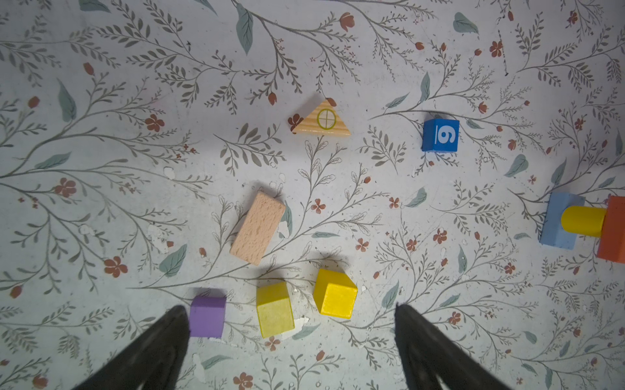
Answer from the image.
To bring the purple cube @ (207, 316) into the middle of the view after focusing on the light blue block @ (554, 237), should I tell the operator to pan left or right? -> Left.
For someone opposite the camera, to bring the purple cube @ (207, 316) closer to the tan triangle, should I say move it to your left or right? -> Left.
Suppose you stand behind the camera facing the same way. Which shoulder, right or left, is the light blue block @ (554, 237) farther from? -> Left.
